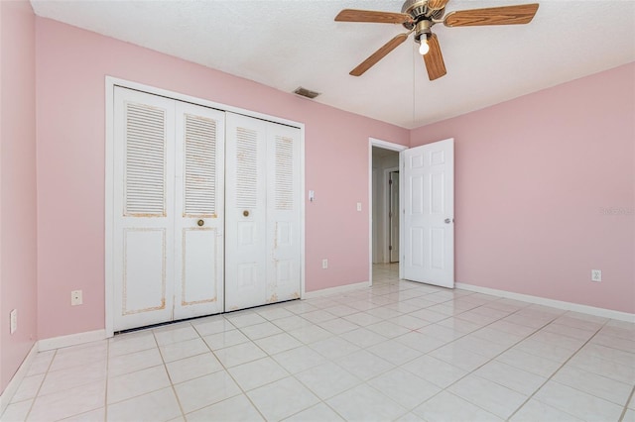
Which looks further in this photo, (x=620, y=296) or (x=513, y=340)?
(x=620, y=296)

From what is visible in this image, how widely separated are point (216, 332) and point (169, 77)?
92.9 inches

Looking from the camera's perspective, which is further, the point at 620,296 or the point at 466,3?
the point at 620,296

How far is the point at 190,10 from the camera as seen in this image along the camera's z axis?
2.05 metres

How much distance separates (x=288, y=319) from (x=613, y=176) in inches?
139

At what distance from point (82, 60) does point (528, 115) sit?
15.0 feet

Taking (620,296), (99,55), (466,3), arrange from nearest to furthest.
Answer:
(466,3) < (99,55) < (620,296)

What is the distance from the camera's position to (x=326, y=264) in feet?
12.0

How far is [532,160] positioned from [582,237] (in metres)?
0.99

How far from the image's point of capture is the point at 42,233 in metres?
2.07

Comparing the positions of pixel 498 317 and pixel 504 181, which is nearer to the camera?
pixel 498 317

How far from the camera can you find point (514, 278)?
11.5 ft

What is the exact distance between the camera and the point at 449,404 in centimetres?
148

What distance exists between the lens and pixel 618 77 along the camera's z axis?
2.77 meters

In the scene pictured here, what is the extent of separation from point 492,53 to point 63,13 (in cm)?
351

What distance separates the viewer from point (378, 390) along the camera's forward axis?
159cm

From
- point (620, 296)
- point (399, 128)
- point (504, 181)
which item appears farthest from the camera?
point (399, 128)

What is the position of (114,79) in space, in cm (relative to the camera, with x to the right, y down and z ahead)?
(-170, -110, 235)

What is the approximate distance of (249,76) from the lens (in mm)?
3012

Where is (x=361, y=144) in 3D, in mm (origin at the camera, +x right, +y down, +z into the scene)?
(643, -976, 4090)

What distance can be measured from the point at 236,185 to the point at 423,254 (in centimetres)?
298

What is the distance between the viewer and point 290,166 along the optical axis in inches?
134

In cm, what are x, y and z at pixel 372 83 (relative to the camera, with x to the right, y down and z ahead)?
(62, -143, 316)
